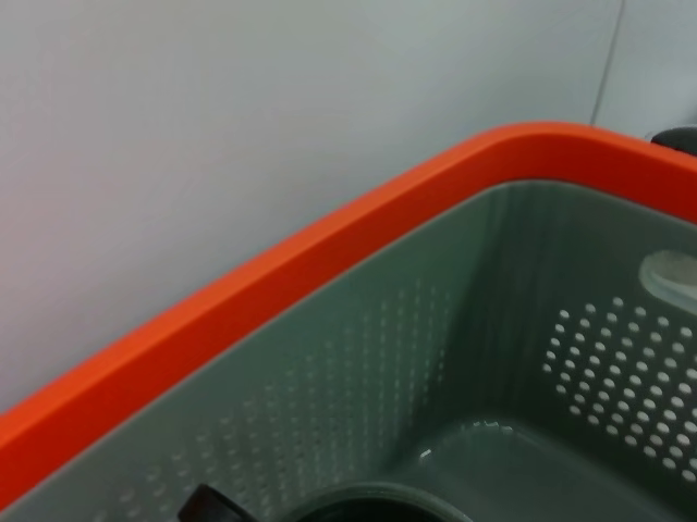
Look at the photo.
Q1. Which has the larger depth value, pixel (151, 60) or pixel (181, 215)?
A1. pixel (181, 215)

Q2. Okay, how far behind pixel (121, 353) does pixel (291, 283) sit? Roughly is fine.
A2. approx. 35 millimetres

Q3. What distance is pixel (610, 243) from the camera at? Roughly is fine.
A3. approx. 284 millimetres

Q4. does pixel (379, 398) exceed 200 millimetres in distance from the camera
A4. yes

